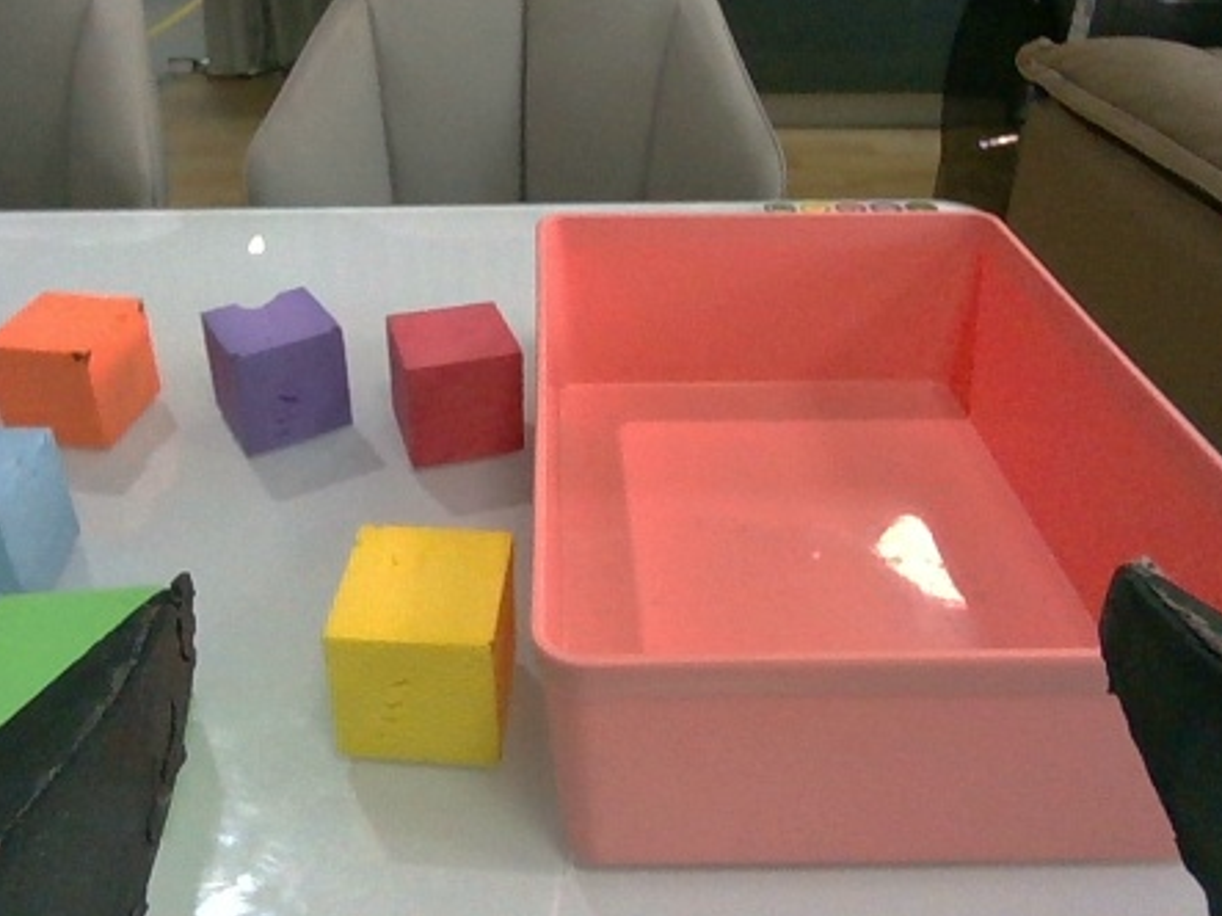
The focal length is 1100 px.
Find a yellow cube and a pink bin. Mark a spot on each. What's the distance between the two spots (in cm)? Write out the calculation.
Yellow cube: at (423, 638), depth: about 37.5 cm
Pink bin: at (886, 525), depth: about 51.7 cm
Offset in the image plane: about 20.7 cm
Depth offset = 51.7 - 37.5 = 14.2 cm
Straight-line distance = sqrt(offset in the image plane^2 + depth offset^2) = sqrt(20.7^2 + 14.2^2) = 25.1 cm
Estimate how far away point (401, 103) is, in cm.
104.0
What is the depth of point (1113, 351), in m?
0.458
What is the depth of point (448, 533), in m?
0.422
